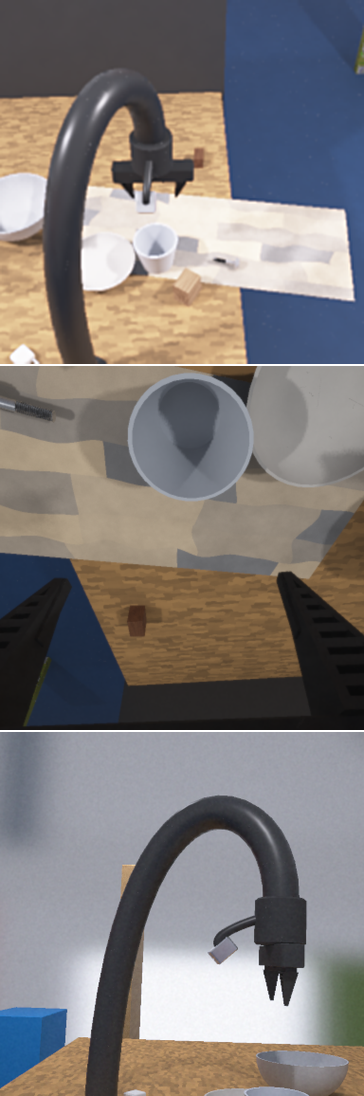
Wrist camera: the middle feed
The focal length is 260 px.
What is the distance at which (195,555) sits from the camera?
371 mm

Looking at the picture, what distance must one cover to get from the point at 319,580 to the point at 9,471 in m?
0.453

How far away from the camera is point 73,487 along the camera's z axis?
0.299 meters

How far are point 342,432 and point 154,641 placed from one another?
482 millimetres

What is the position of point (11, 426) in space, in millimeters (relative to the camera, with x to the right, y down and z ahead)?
(-161, -115, 258)

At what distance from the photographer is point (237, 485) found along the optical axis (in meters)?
0.294

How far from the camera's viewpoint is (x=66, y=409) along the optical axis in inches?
9.67

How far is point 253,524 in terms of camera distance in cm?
33.1

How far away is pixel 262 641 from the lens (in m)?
0.547

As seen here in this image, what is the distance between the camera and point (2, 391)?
0.238 metres

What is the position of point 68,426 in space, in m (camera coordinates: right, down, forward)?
(-0.109, -0.116, 0.256)

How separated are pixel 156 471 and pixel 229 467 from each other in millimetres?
63

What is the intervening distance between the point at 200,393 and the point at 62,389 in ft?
0.400

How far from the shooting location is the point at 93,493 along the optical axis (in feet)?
0.999

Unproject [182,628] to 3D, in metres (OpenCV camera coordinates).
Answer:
(0.002, 0.161, 0.508)

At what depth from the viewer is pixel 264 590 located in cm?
42.7

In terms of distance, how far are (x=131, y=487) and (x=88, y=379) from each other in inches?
4.20

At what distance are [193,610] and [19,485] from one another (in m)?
0.320
